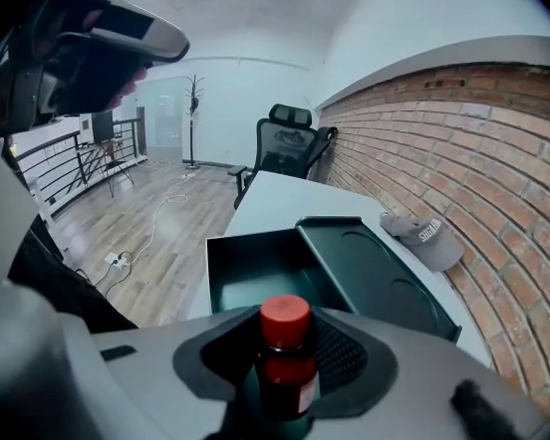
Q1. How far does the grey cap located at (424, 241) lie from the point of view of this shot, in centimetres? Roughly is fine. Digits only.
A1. 28

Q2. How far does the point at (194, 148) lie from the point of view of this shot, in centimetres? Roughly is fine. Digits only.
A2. 281

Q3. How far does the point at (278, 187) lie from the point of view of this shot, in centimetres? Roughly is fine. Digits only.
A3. 54

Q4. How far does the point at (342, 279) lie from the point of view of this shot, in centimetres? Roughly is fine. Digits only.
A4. 15

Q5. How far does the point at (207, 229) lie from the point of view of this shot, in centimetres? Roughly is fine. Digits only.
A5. 144

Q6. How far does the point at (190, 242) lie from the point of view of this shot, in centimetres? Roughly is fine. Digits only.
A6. 125

